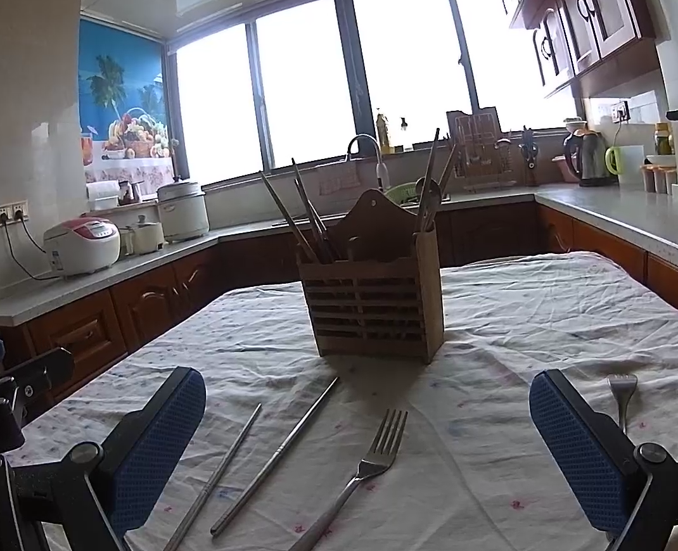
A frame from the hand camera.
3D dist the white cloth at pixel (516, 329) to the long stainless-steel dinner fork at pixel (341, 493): 0.3 meters
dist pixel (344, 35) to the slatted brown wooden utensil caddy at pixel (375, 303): 2.3 meters
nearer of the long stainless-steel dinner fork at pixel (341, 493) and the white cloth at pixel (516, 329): the long stainless-steel dinner fork
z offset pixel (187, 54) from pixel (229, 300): 1.6 meters
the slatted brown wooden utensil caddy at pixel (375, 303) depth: 0.4 meters
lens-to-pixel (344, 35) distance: 2.1 meters
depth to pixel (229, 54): 2.3 meters
